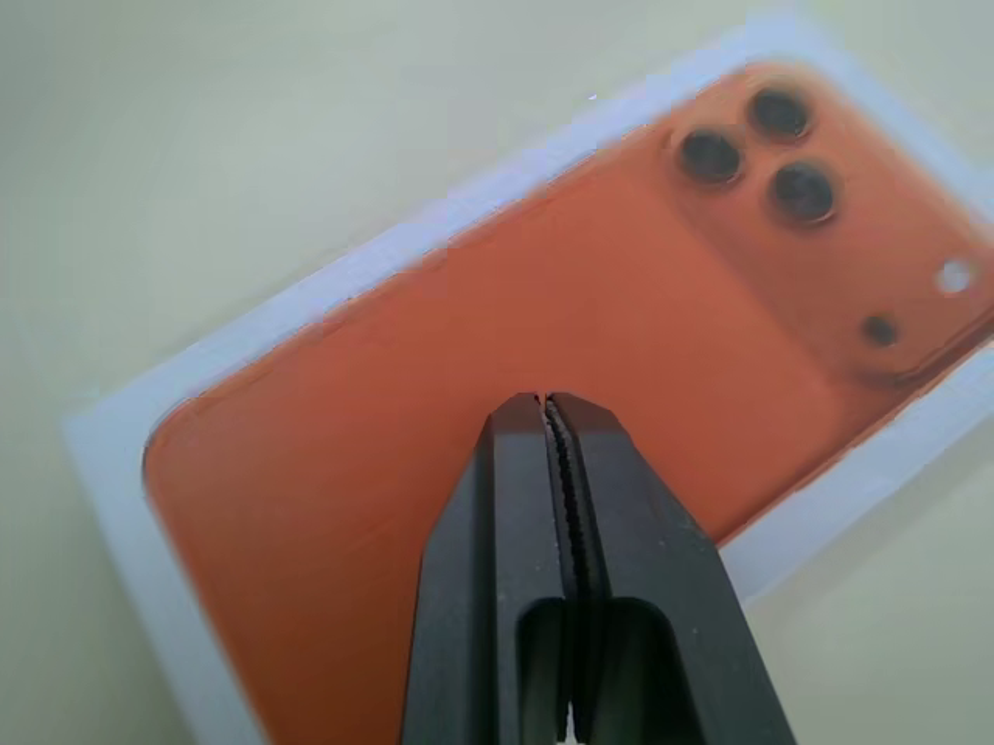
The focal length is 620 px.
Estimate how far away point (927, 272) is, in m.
0.110
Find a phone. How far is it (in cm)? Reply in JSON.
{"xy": [747, 280], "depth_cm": 11.3}
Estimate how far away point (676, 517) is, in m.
0.067
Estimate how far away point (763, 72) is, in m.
0.133
